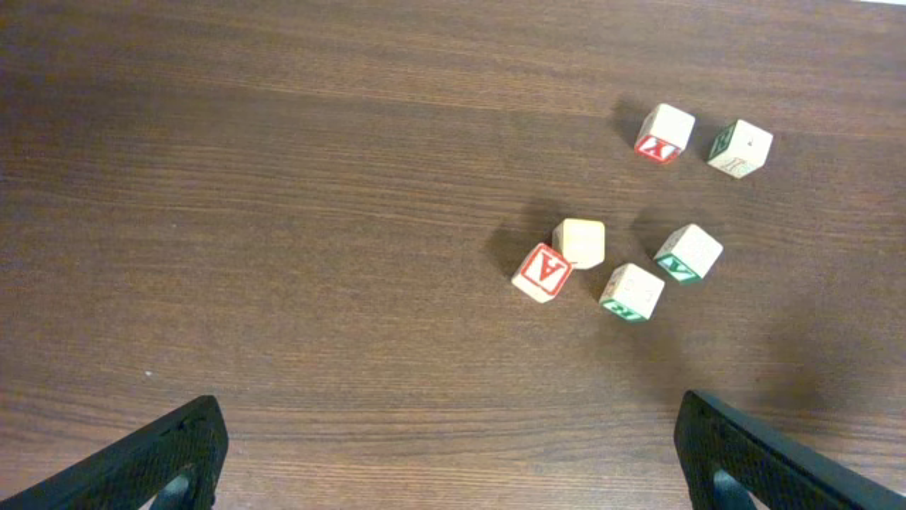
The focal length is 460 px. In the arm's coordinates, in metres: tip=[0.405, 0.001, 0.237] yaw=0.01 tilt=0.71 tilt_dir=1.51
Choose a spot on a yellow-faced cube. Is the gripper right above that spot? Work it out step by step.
Yellow-faced cube: at (579, 242)
Where the gripper would land: (429, 387)
Offset right in the image ≈ 0.106 m
Offset up in the image ≈ 0.103 m
Image right, in the arm's axes = (cos(yaw), sin(yaw)) = (cos(0.01), sin(0.01)) = (1.000, 0.010)
Image up, in the arm's axes = (-sin(yaw), cos(yaw)) = (-0.010, 1.000)
Move = offset right × image right + offset up × image up = 0.106 × (1.000, 0.010) + 0.103 × (-0.010, 1.000) = (0.105, 0.104) m
Goal = tip + move = (0.405, 0.001) + (0.105, 0.104) = (0.510, 0.105) m
Distance to move = √(0.105² + 0.104²) = 0.148 m
Lined up (within 0.02 m)? 0.148 ≥ 0.02, so no
